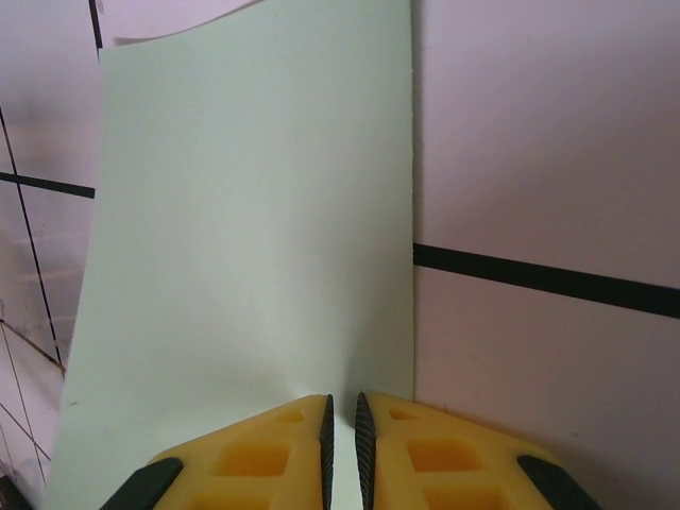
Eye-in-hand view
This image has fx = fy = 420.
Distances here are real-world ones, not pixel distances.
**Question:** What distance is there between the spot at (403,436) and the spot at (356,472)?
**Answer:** Estimated: 3.7 cm.

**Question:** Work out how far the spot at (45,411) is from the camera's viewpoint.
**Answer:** 27.0 cm, roughly.

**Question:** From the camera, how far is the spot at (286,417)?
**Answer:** I'd say 7.8 cm.

